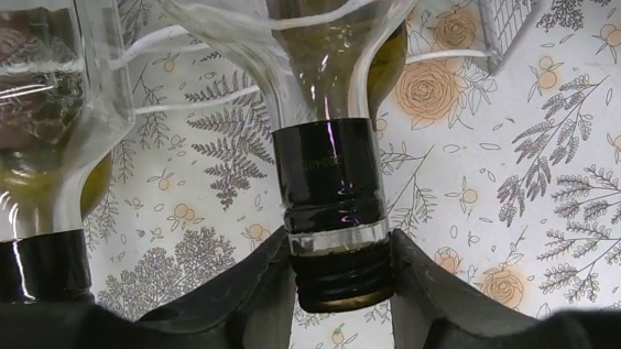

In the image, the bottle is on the left.
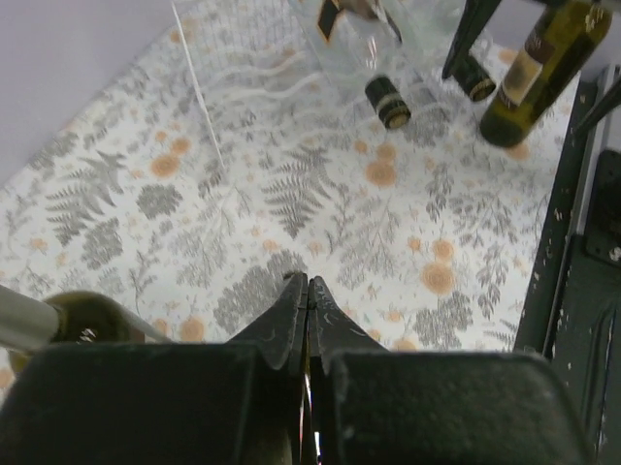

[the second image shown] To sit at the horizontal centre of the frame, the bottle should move left.
